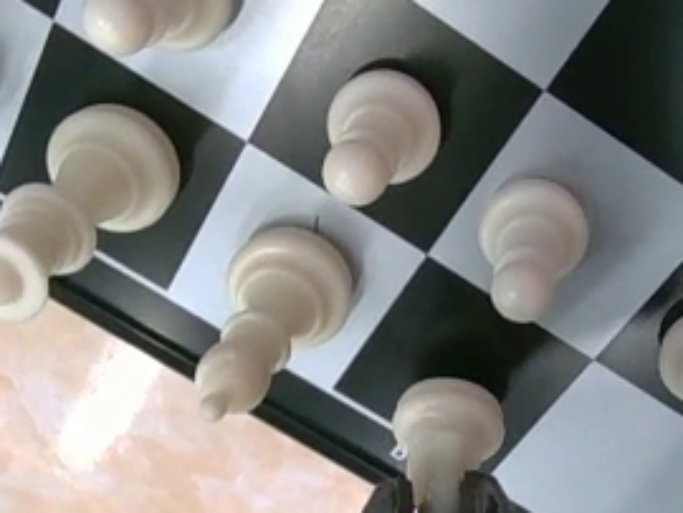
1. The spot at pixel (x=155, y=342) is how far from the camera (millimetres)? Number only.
173
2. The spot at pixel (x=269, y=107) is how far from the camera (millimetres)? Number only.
149
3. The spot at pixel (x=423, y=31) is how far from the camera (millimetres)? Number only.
138
